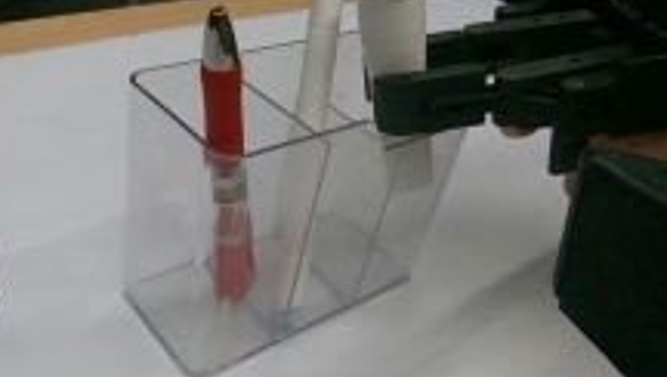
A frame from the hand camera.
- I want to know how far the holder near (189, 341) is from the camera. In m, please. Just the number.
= 0.246
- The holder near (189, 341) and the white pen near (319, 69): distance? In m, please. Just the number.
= 0.120
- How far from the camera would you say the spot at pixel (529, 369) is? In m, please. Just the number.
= 0.299
